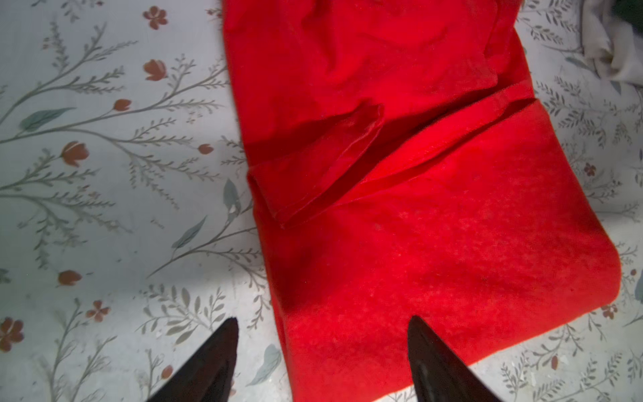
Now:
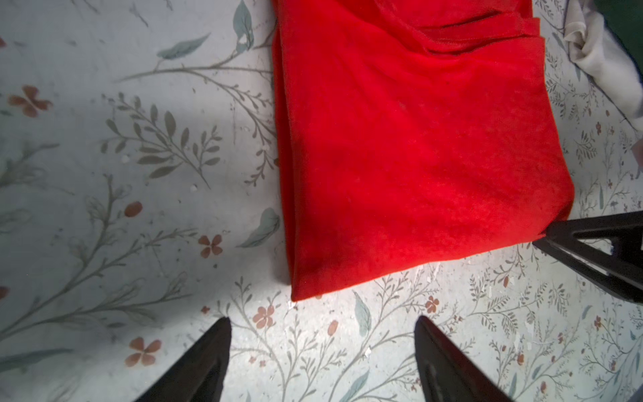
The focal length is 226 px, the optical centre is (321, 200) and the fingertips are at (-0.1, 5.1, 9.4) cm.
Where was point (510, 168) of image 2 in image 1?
[519, 253]
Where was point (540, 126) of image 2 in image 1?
[556, 187]
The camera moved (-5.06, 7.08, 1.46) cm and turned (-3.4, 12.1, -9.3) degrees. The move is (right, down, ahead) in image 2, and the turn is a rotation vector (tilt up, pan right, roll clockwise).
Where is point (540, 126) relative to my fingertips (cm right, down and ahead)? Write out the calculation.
Same point in image 1: (556, 187)
Lens distortion: small
Corrected for the turn = (556, 187) rotated by (3.4, -12.1, 9.3) degrees = (474, 205)
Parallax in y = 205 − 126 = 79 px
Pixels from centre = 205 − 200 = 5 px
Depth = (focal length × move down − pixels from centre × move ahead) / parallax = (226 × 7.08 − 5 × 1.46) / 79 = (1600.08 − 7.3) / 79 = 1592.78 / 79 = 20.2 cm
Right of the camera ≈ 19.6 cm
Down from the camera ≈ -6.3 cm
Offset = (right, down, depth) − fingertips = (19.6, -6.3, 20.2) − (-0.1, 5.1, 9.4) = (19.7, -11.4, 10.8) cm
Is that point where the fingertips would close? no
